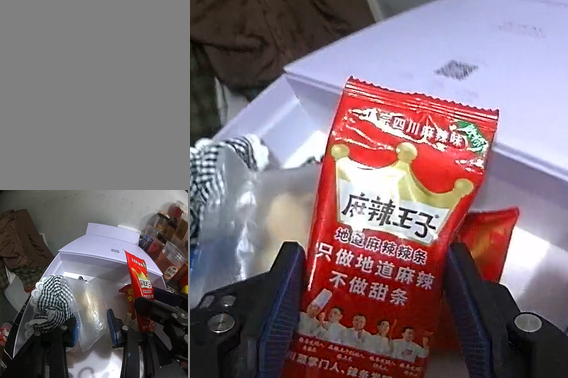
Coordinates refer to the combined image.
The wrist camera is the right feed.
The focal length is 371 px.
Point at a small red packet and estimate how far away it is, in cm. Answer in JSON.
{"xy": [488, 242], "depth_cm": 15.0}
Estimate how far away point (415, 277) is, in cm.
11.1
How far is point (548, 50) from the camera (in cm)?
20.5
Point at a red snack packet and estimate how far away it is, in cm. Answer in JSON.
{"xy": [389, 248], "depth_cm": 11.4}
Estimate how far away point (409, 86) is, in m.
0.192
